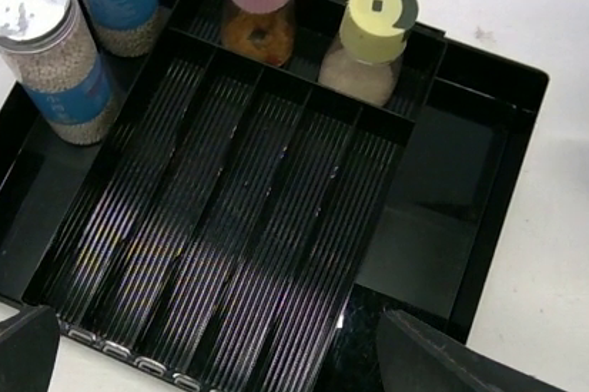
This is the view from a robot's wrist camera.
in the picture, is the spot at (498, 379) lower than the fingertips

Yes.

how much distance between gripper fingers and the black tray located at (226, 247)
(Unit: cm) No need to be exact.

Estimated at 28 centimetres.

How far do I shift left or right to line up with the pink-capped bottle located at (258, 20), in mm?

I'd say 19 millimetres to the right.

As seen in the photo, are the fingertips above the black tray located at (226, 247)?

No.

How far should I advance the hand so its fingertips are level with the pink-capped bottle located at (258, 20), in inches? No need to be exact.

That'd be 12 inches.

